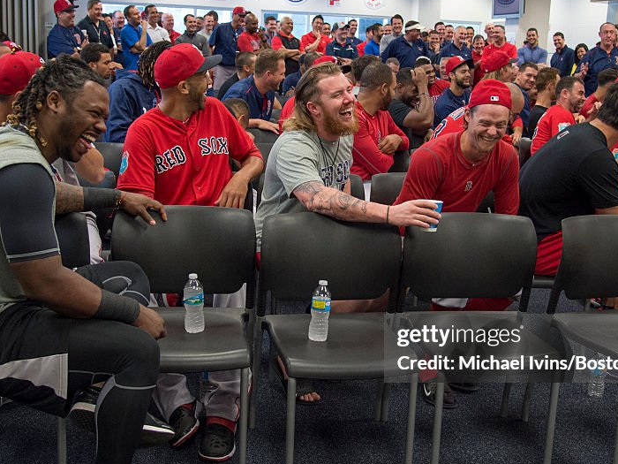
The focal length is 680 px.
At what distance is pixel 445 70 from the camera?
697cm

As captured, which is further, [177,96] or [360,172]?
[360,172]

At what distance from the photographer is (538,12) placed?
16216mm

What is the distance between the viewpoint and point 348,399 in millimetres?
2816

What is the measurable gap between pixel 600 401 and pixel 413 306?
0.92m

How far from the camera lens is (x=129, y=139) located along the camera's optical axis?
8.89 feet

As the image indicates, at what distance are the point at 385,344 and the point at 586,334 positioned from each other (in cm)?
76

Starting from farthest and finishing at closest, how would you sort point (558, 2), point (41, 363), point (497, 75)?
point (558, 2) → point (497, 75) → point (41, 363)

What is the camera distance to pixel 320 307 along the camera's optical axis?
230 cm

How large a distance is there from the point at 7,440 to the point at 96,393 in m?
0.75

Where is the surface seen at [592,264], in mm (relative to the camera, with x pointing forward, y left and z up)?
(2606, -1077, -124)

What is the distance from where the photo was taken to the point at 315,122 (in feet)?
8.78

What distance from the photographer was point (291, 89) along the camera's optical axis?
7.11 meters

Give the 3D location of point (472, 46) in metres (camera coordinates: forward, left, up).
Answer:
(11.18, -2.66, 3.01)

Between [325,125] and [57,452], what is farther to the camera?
[325,125]

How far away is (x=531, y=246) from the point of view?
258 centimetres

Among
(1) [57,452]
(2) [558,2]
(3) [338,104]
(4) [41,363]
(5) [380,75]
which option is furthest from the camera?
(2) [558,2]

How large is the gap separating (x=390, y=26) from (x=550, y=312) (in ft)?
37.7

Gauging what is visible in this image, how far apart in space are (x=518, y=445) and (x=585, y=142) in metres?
1.27

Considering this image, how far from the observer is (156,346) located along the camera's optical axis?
1.82 meters

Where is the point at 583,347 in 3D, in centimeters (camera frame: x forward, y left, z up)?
(245, -98, -41)

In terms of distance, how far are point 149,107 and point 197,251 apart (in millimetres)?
2027

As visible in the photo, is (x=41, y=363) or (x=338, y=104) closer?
(x=41, y=363)
